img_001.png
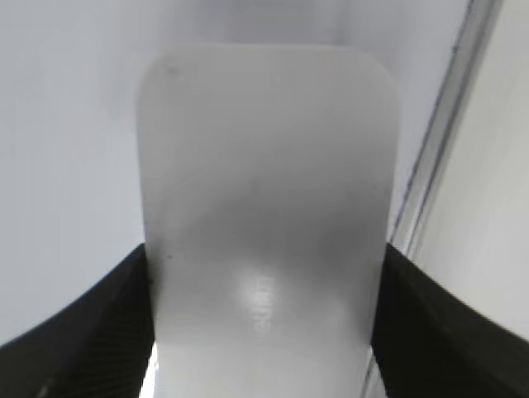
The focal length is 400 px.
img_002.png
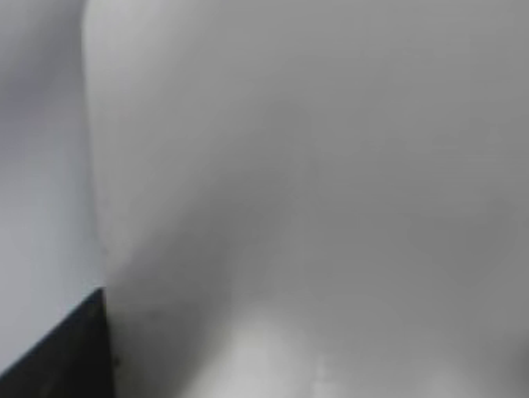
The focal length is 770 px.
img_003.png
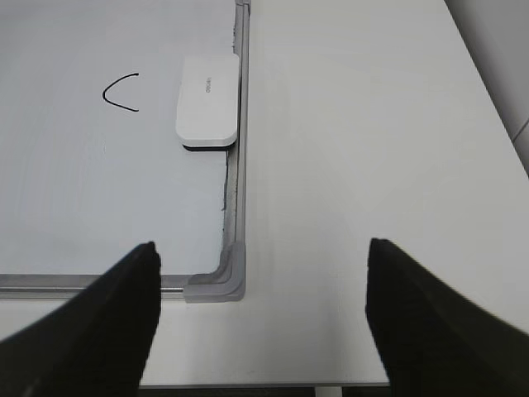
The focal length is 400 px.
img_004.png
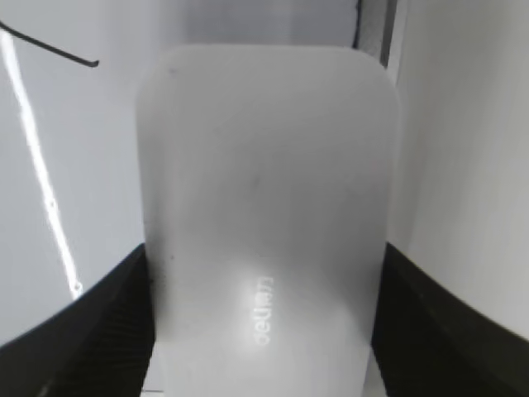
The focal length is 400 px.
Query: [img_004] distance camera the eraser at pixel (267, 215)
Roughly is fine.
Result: Approximately 11 centimetres.
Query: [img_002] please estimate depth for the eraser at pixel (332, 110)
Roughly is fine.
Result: That's 10 centimetres.
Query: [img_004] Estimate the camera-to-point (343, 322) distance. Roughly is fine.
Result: Somewhere near 12 centimetres.
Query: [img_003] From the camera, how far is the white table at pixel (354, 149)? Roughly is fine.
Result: Somewhere near 43 centimetres.
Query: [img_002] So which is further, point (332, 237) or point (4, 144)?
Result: Point (4, 144) is the more distant one.
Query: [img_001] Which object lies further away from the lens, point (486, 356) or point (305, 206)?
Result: Point (305, 206), by depth.
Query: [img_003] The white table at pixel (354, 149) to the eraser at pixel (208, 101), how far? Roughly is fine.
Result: ~17 centimetres
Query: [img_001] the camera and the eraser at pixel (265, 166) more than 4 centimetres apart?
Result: yes
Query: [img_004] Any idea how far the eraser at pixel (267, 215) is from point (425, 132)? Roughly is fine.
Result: It's about 11 centimetres.
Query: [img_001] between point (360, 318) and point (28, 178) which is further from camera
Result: Point (28, 178), I'd say.
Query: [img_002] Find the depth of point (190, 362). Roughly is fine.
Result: Looks like 11 centimetres.
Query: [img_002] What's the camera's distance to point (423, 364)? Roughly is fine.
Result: About 11 centimetres.
